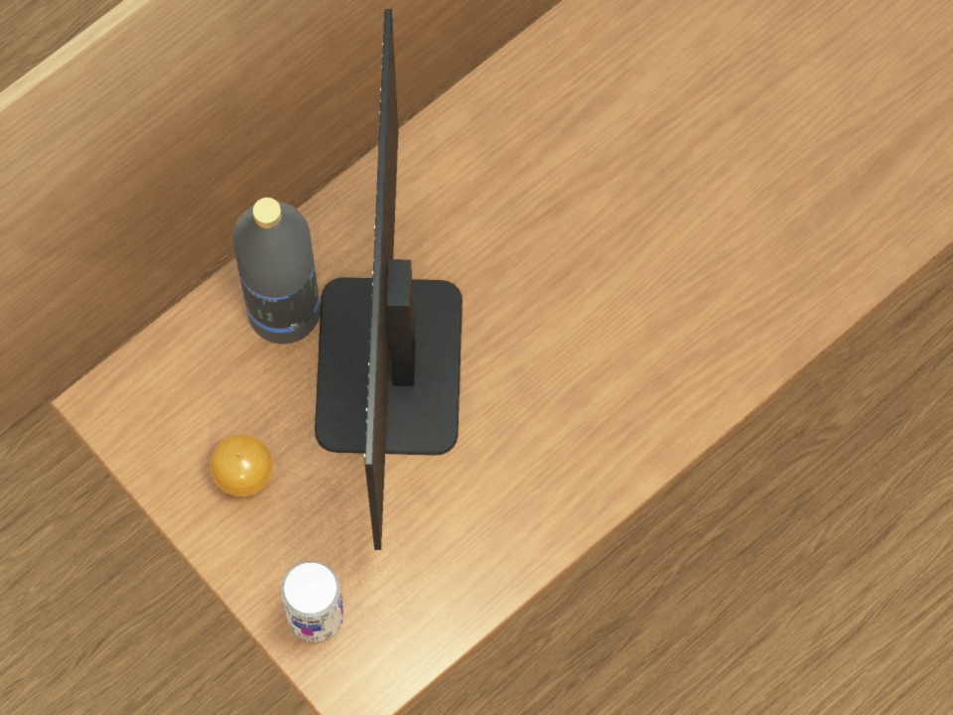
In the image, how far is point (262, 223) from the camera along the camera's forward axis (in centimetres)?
313.1

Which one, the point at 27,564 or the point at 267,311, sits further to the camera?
the point at 27,564

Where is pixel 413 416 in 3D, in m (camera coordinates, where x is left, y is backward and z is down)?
(0.075, -3.369, 0.070)

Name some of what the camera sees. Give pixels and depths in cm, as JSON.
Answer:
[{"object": "monitor", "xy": [394, 328], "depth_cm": 319.4}]

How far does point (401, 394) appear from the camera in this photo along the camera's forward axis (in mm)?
3378

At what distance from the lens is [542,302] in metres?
3.429

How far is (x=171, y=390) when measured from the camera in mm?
3389

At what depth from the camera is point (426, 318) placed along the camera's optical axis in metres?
3.411

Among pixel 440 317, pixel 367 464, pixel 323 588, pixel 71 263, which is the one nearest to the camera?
pixel 367 464

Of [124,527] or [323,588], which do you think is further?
[124,527]

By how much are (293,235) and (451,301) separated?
0.307 metres

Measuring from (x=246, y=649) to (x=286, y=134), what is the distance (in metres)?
0.740

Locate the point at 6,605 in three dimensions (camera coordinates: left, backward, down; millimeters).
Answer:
(676, -4084, 356)

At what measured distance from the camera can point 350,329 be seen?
3406 mm

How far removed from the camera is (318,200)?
3473 mm

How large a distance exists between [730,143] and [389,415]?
54.8 centimetres

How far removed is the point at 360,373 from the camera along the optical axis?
3.387 metres

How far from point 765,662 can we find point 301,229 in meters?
1.210
